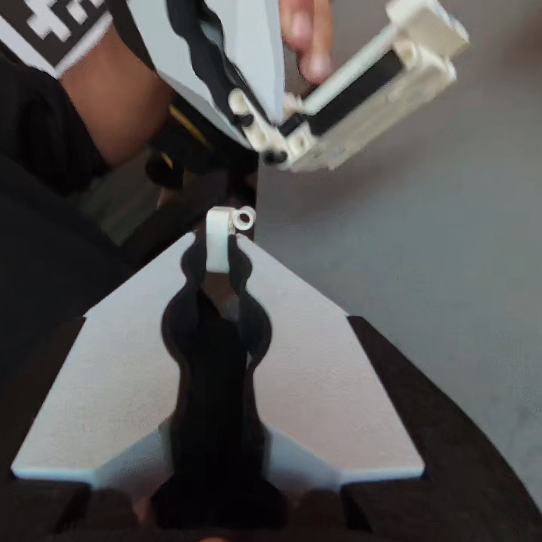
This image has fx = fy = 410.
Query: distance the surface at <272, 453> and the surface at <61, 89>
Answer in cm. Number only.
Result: 39.8
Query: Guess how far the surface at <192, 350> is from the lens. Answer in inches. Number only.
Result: 11.4
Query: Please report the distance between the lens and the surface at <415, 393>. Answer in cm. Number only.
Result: 8.0
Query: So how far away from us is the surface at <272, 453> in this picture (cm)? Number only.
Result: 6.9
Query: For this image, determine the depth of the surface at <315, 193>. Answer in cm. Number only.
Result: 26.8
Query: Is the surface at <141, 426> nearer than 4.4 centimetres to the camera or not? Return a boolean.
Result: False
